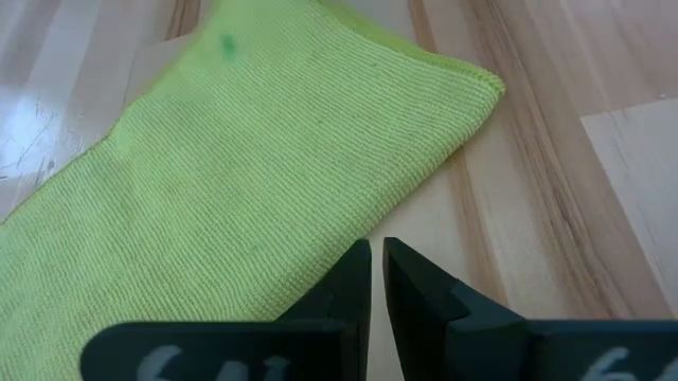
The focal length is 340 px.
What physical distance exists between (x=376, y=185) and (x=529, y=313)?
0.222 ft

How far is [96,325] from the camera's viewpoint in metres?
0.14

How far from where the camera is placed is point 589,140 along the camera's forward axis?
0.13 metres

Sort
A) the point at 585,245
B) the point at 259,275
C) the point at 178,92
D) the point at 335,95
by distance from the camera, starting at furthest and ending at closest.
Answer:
1. the point at 178,92
2. the point at 335,95
3. the point at 259,275
4. the point at 585,245

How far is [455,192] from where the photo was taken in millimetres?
131

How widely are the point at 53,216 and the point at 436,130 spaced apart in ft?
0.64

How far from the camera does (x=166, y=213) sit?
0.16 m

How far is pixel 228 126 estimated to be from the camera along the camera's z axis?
169 mm

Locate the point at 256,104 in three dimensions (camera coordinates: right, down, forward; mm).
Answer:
(-42, -45, 170)

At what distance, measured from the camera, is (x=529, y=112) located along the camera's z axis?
0.14 metres

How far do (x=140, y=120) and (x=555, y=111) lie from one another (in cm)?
20.1

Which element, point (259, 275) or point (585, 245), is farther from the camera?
point (259, 275)

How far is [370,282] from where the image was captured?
0.254ft

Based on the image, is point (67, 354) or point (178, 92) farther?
point (178, 92)

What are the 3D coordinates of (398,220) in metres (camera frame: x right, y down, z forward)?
(0.022, 0.010, 0.131)

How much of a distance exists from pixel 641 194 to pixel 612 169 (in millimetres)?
11

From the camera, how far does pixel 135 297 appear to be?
142mm

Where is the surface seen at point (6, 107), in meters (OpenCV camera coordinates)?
(-0.227, -0.059, 0.231)

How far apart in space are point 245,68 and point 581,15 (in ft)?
0.53

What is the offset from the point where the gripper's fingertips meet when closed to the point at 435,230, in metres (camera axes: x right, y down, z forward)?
(0.024, -0.006, 0.017)

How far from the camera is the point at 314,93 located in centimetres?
16.4

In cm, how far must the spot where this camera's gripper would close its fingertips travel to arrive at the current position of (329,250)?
2.6

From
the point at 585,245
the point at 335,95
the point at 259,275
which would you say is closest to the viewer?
the point at 585,245

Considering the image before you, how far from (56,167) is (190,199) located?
10.1 centimetres

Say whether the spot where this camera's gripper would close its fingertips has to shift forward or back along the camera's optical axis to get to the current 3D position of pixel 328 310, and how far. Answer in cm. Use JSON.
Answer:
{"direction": "back", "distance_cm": 4.8}

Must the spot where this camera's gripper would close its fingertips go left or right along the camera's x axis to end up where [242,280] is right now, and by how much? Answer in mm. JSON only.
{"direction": "left", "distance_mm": 49}
